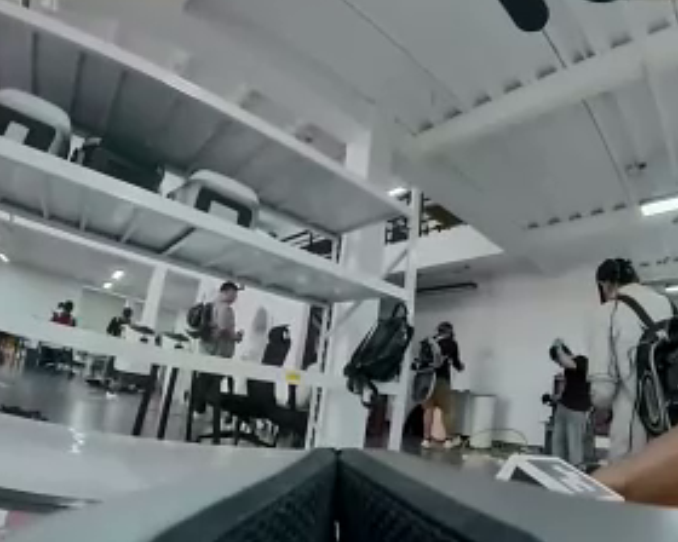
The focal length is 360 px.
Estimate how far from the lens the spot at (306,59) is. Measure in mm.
2349
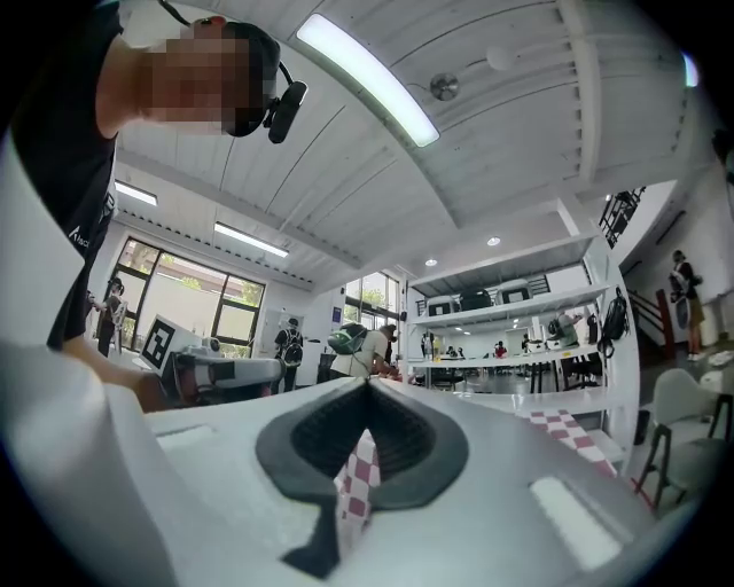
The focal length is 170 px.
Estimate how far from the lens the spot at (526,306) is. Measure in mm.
1128
